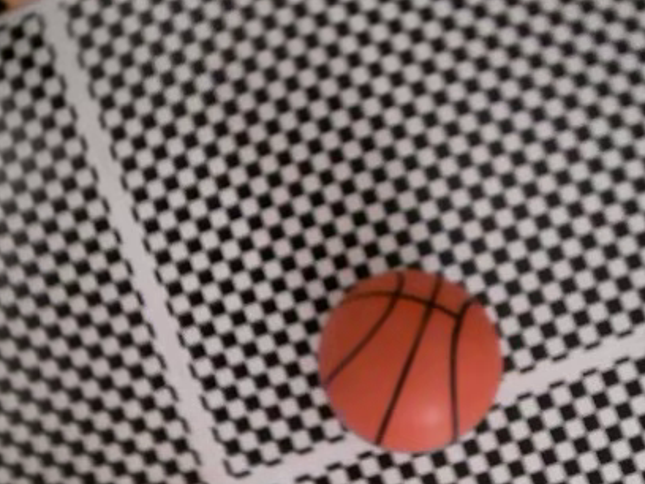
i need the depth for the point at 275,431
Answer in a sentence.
From the viewpoint of this photo, the point at 275,431 is 20.9 cm away.
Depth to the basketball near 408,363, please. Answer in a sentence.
The distance between the lens and the basketball near 408,363 is 15.5 cm.
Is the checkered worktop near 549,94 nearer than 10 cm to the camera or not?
Nope
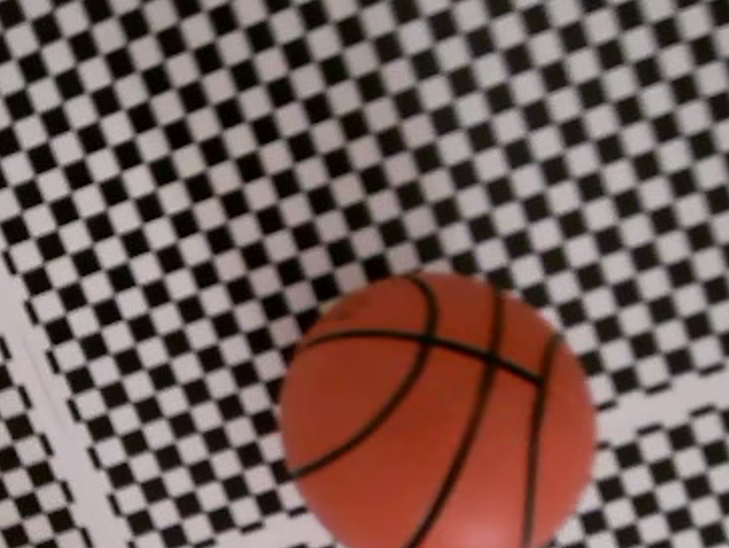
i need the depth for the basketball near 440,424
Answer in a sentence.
From the viewpoint of this photo, the basketball near 440,424 is 12.1 cm away.
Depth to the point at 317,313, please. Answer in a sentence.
The distance between the lens and the point at 317,313 is 17.6 cm.
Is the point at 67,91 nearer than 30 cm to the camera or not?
Yep
